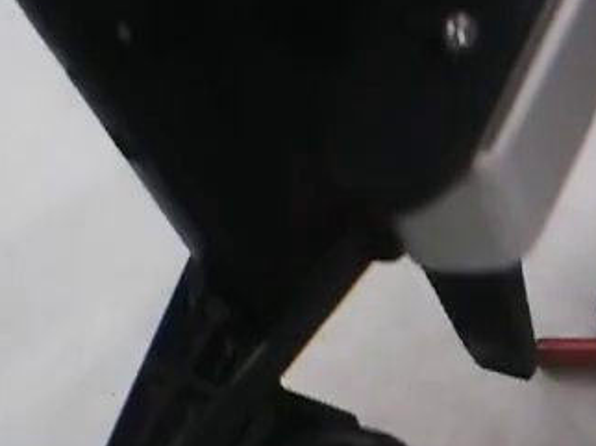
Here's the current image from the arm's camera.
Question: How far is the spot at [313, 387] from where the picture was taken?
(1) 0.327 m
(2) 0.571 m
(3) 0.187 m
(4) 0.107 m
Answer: 1

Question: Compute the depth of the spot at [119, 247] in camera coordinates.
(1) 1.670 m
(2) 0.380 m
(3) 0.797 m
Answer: 2

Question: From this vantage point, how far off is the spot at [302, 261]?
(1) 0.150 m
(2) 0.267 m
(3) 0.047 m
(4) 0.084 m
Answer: 1

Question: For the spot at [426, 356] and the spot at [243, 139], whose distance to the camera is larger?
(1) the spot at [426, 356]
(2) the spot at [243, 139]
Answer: 1

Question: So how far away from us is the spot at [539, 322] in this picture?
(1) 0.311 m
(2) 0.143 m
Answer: 1

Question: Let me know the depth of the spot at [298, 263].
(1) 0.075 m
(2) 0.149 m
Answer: 2

